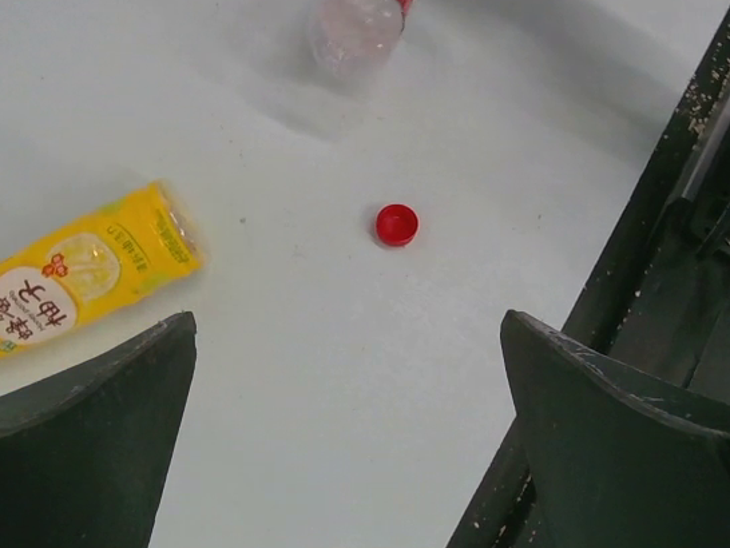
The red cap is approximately 32 millimeters in width.
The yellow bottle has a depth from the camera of 324 millimeters.
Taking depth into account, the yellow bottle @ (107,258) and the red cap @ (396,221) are 204 millimeters apart.
